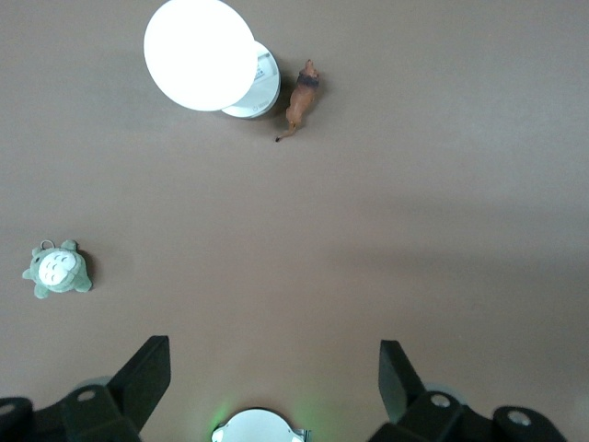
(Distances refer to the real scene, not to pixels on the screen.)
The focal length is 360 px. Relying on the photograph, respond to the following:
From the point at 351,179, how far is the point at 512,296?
1.224ft

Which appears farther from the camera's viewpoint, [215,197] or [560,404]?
[560,404]

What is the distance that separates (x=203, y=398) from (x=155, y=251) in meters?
0.32

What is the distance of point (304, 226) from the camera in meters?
0.64

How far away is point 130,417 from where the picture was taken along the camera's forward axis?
117mm

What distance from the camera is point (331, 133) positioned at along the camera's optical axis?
60.2cm

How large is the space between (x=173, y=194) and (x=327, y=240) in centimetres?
28.6

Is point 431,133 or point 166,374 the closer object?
point 166,374

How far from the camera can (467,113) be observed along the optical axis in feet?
1.93

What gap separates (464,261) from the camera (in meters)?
0.64

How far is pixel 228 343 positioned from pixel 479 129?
59.6cm

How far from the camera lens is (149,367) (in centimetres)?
13.0

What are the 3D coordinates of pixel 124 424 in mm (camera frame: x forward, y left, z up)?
(85, 42, -48)

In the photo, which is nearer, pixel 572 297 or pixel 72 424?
pixel 72 424

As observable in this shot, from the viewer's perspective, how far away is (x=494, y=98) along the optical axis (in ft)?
1.91

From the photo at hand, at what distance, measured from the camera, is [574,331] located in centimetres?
66.6

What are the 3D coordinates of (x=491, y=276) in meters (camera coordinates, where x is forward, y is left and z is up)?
(0.648, -0.355, -0.094)
